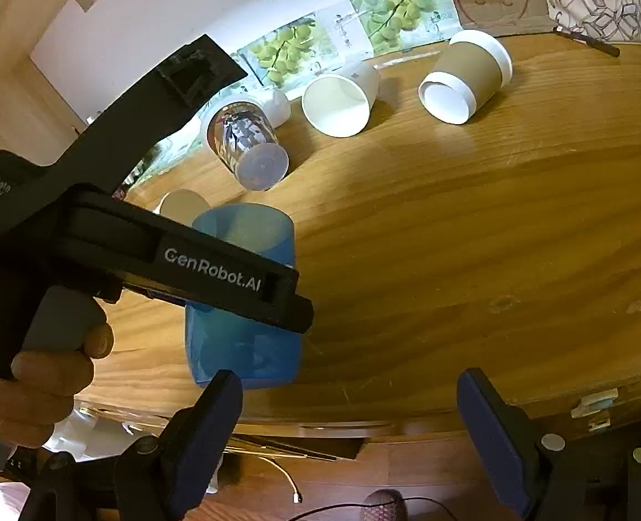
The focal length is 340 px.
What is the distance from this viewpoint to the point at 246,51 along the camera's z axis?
0.507m

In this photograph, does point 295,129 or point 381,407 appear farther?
point 295,129

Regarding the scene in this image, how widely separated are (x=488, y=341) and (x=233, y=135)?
0.293 m

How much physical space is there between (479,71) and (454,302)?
20.6cm

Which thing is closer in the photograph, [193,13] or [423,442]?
[193,13]

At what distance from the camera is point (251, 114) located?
342mm

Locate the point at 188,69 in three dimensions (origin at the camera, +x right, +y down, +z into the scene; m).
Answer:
(-0.051, -0.073, 0.109)

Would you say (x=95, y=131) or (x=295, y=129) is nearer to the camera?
(x=95, y=131)

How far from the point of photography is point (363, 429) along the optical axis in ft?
0.586

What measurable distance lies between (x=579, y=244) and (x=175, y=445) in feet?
0.726

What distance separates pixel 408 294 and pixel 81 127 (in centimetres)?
80.3

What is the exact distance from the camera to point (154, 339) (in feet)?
0.977

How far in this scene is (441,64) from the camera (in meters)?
0.252

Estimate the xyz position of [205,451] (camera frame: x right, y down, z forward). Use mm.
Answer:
(-32, 51, 79)

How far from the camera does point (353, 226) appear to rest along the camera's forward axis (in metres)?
0.259

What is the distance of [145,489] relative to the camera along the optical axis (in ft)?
0.180

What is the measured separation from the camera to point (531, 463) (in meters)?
0.058

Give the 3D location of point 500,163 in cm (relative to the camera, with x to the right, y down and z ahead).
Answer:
(13.6, -7.7, 22.9)

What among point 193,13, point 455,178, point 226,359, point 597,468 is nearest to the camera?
point 597,468

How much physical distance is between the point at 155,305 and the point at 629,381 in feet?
1.291

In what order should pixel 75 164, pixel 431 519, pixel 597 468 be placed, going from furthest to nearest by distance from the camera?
pixel 431 519 > pixel 75 164 > pixel 597 468

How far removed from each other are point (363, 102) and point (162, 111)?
0.802 feet

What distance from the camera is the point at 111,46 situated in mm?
479
